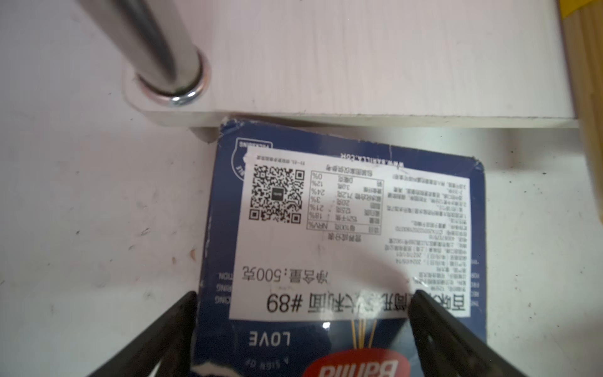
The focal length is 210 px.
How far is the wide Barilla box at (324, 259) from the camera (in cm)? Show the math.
Real size ≈ 13.3 cm
Endpoints: (204, 245), (485, 278)
Size in pixels = sqrt((485 - 204)^2 + (278 - 245)^2) = 283 px
Distance from the camera = focal length * real size / size in pixels = 210 * 13.3 / 283 = 9.9 cm
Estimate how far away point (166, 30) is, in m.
0.071
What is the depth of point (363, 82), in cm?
11.5
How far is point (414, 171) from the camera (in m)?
0.104
